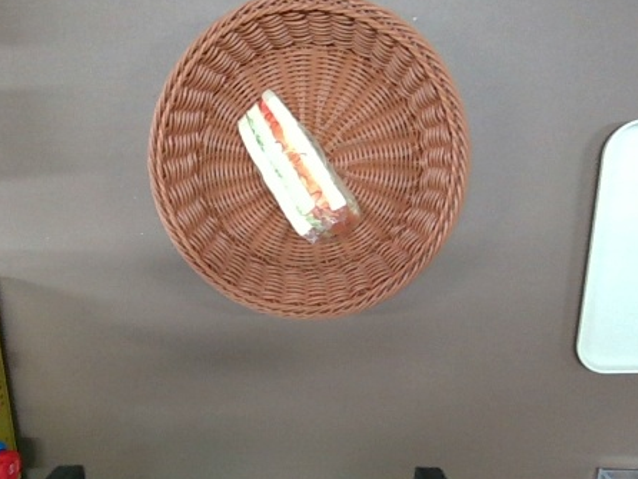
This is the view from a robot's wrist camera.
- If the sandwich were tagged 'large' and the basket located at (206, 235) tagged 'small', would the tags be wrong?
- yes
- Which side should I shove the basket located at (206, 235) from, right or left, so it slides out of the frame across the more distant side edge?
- left
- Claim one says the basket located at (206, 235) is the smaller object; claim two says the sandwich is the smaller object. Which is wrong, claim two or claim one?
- claim one
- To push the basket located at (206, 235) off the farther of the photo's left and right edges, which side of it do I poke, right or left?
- left
